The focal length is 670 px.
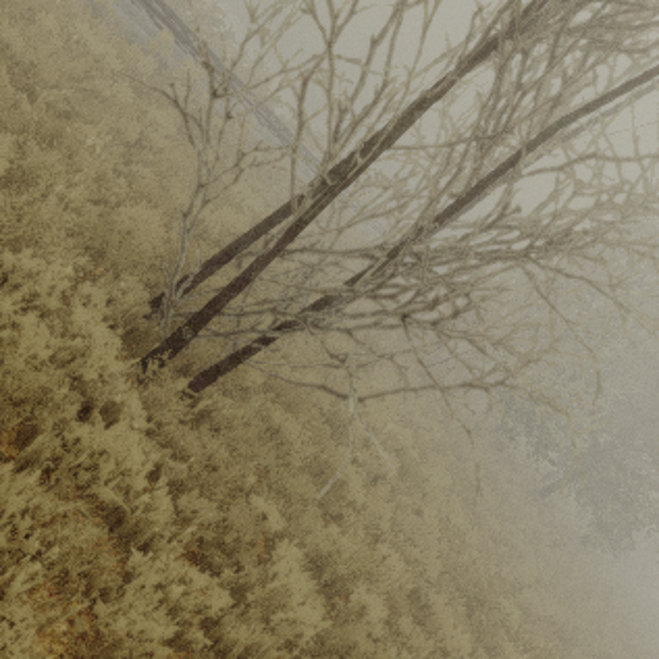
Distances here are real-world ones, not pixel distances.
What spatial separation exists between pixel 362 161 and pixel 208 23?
76.9ft

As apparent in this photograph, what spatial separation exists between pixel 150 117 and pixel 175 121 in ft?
4.06

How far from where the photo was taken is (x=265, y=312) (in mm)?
6715

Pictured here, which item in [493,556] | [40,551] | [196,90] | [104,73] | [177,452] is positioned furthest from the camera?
[196,90]

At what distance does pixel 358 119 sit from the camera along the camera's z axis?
6.19 meters

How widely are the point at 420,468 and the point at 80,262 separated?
824 cm

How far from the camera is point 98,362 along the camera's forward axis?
218 inches

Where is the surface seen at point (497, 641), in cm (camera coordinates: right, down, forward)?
(249, 443, 999)

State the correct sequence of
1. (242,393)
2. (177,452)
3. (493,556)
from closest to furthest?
(177,452), (242,393), (493,556)

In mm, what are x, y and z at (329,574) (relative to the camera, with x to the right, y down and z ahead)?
(54, 2506, 7366)

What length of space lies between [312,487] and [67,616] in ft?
13.8

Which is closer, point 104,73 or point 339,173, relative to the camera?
point 339,173

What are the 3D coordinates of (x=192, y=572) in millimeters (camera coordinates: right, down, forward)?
(-938, 1695, 5167)

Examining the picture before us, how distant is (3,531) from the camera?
413 cm

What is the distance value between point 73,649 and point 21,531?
91cm

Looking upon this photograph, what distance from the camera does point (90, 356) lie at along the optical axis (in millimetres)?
5572

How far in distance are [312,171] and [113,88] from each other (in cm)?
1552

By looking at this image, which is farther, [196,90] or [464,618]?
[196,90]

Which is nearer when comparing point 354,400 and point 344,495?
point 354,400

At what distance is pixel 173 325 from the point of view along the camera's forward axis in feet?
25.4

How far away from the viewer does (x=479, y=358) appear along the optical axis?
67.3 ft

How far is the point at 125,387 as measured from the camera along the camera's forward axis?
5.95 metres

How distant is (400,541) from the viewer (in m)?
9.50
